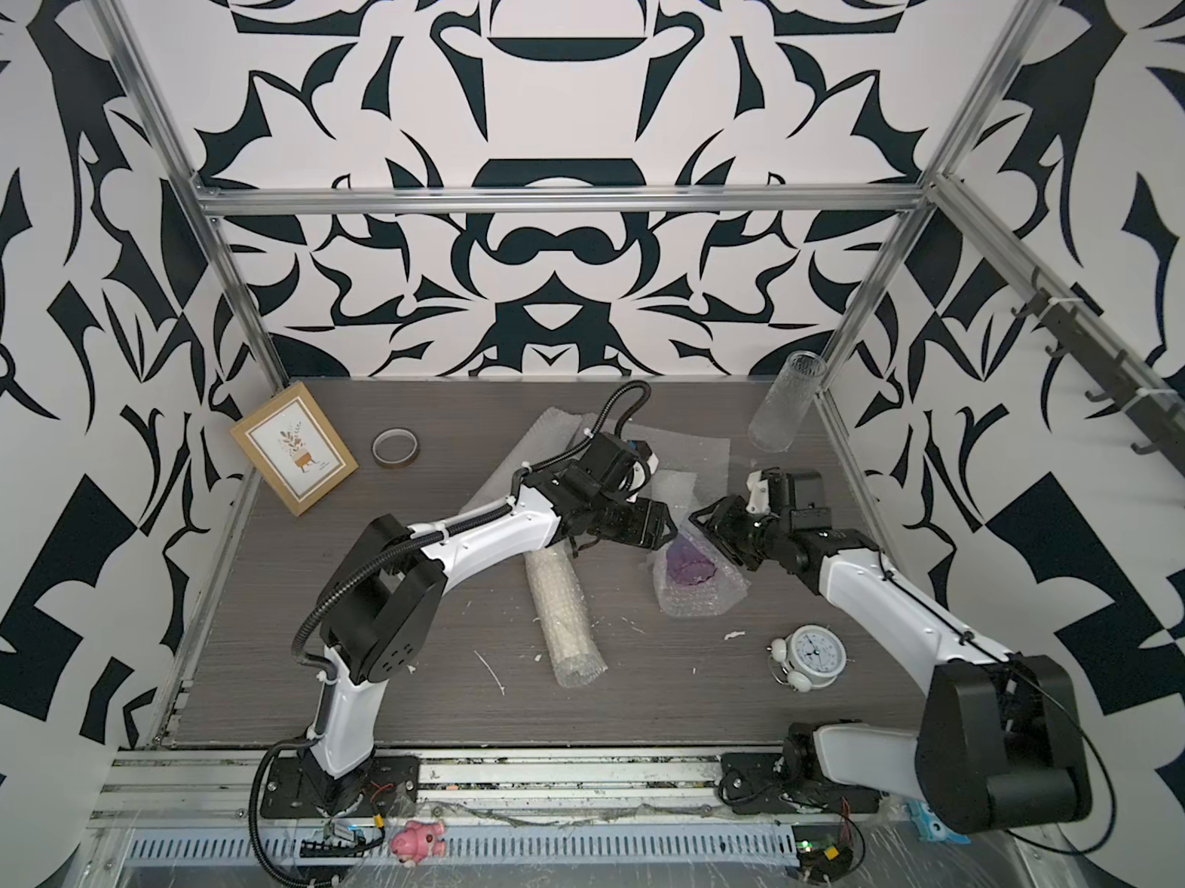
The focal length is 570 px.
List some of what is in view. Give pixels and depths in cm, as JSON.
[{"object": "clear glass vase", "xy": [776, 419], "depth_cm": 109.0}, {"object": "white alarm clock", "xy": [812, 657], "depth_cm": 82.6}]
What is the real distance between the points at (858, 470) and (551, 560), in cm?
68.7
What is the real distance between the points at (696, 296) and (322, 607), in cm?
93.6
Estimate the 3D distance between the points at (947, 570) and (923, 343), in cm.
37.5
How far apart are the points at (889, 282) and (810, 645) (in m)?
0.68
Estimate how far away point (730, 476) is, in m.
1.05
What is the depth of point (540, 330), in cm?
117.1
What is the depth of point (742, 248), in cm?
103.4
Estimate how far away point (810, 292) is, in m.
1.11
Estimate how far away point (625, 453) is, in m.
0.70
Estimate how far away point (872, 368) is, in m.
1.10
